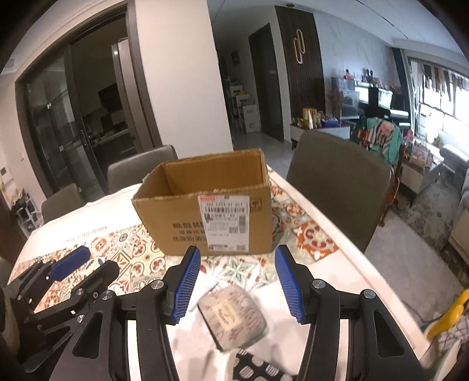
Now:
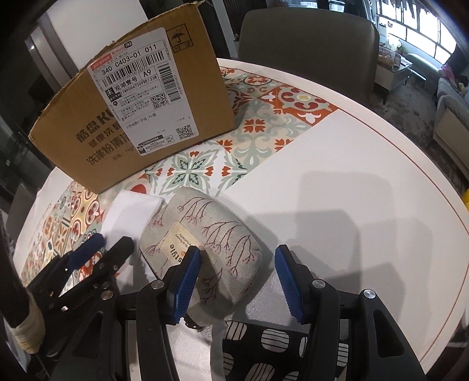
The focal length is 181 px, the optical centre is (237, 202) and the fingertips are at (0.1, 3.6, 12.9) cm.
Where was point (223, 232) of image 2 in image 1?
[250, 311]
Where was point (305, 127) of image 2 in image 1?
[310, 262]
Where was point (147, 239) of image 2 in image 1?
[205, 301]
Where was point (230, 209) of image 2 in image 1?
[255, 303]
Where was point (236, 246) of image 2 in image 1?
[254, 319]
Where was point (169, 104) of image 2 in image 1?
[238, 233]
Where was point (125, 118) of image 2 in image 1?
[209, 230]
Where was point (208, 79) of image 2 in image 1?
[263, 229]
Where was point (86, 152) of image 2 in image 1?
[174, 234]
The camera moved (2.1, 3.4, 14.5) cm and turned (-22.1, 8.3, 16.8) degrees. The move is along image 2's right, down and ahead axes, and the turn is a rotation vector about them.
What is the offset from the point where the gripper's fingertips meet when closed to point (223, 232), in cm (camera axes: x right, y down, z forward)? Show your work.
Same point in image 1: (250, 311)
Lens distortion: too large to triangulate
Depth ≈ 11.1 cm
Right of the camera = (x − centre x) × depth ÷ focal length = (223 − 237) × 11.1 ÷ 181 = -0.9 cm
Down from the camera = (y − centre y) × depth ÷ focal length = (232 − 202) × 11.1 ÷ 181 = 1.8 cm
From the fingertips = (right, down, depth) − fingertips = (-0.9, 1.8, 11.1) − (0.1, 3.6, 12.9) = (-1.0, -1.8, -1.8) cm
If I closed now, would that point be between the fingertips? no
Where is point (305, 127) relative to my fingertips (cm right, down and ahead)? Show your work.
Same point in image 1: (310, 262)
Lens distortion: too large to triangulate
Depth ≈ 17.6 cm
Right of the camera ≈ 7.4 cm
Down from the camera ≈ -8.1 cm
From the fingertips = (right, down, depth) − fingertips = (7.4, -8.1, 17.6) − (0.1, 3.6, 12.9) = (7.3, -11.7, 4.7) cm
If I closed now, would that point be between the fingertips? no
